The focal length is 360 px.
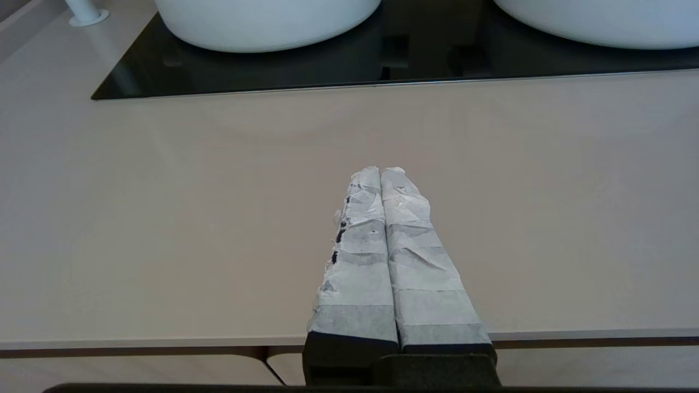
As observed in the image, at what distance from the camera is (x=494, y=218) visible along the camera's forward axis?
0.284m

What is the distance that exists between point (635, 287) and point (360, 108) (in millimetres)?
281

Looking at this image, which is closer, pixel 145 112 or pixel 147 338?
pixel 147 338

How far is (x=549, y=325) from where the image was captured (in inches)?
9.05

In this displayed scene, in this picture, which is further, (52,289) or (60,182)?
(60,182)

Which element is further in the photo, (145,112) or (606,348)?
(145,112)

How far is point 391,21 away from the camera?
1.610 ft

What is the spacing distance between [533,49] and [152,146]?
17.67 inches

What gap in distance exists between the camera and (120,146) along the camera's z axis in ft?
1.198

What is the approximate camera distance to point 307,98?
39.6 centimetres

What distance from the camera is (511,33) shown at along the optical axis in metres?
0.454

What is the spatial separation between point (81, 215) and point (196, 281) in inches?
5.47

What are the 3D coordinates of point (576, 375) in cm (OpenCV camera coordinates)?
(16.0, 12.3, 24.8)

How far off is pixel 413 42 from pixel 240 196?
30.0 centimetres

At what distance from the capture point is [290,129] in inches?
14.41

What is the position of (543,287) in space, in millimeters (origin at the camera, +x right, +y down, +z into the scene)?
(134, 60, 246)

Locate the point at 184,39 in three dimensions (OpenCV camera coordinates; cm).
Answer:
(-22.1, -21.6, 46.9)

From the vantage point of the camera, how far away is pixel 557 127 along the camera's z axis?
0.345m

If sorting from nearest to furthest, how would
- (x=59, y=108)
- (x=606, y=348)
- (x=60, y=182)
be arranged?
1. (x=606, y=348)
2. (x=60, y=182)
3. (x=59, y=108)

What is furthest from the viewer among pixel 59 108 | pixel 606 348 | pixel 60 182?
pixel 59 108

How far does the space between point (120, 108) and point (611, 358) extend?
20.34 inches

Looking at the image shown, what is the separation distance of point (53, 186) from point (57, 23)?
15.53 inches

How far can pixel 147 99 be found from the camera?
1.348 ft
